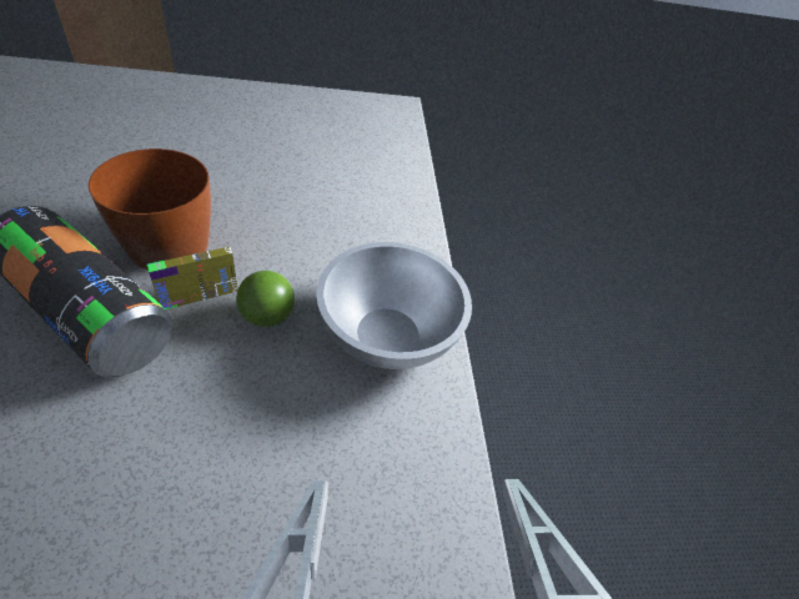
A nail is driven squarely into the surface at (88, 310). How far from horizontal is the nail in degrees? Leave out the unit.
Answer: 67
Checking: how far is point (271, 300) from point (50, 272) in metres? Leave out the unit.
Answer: 0.130
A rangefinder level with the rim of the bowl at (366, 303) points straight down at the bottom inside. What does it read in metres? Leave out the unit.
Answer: 0.042
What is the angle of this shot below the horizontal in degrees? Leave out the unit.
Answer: 48
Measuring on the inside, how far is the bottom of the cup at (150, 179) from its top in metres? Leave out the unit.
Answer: 0.057
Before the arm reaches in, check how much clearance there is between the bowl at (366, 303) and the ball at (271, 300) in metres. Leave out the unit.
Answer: 0.020
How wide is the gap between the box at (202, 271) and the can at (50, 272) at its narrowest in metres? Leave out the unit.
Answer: 0.008
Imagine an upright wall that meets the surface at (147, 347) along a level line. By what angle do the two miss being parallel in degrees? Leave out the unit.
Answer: 0
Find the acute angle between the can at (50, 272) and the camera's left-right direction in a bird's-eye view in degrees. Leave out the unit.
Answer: 39
